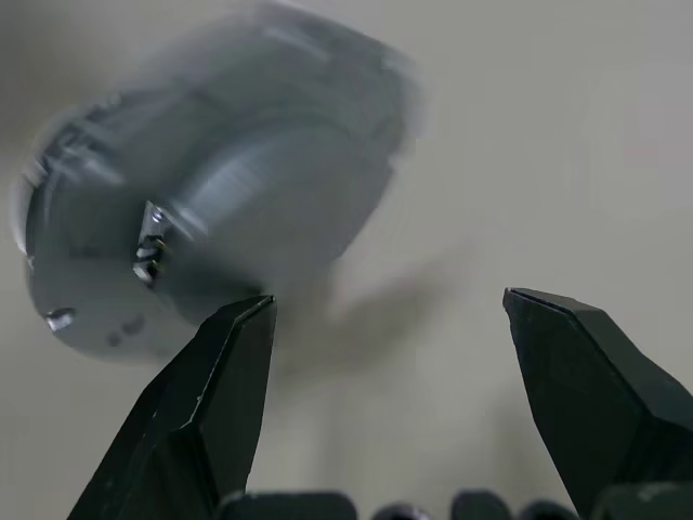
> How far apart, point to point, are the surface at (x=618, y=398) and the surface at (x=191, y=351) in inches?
Best guess: 2.6 inches.
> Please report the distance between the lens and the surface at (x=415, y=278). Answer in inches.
7.0 inches or so.
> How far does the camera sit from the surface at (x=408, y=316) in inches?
About 6.8 inches from the camera.
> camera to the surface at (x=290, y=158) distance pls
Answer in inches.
The surface at (x=290, y=158) sits about 3.2 inches away.
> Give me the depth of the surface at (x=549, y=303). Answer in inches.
Roughly 3.2 inches.
